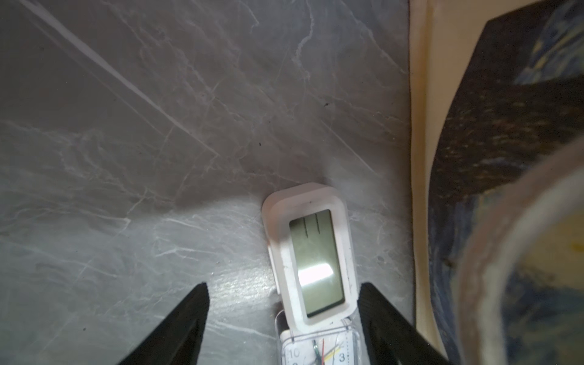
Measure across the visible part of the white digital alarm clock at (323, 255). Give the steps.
Actual span ≈ 5.3 cm
Opposite edges: (272, 265), (352, 250)
Span in pixels = √((352 - 272)² + (265 - 250)²) = 81 px
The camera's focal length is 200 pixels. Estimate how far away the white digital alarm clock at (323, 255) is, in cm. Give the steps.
Depth = focal length · actual span / span in pixels = 200 · 5.3 / 81 = 13.1 cm
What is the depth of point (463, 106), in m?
0.117
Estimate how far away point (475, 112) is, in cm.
10.9
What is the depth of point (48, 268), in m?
0.126
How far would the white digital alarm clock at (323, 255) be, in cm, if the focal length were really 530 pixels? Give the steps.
Depth = focal length · actual span / span in pixels = 530 · 5.3 / 81 = 34.7 cm
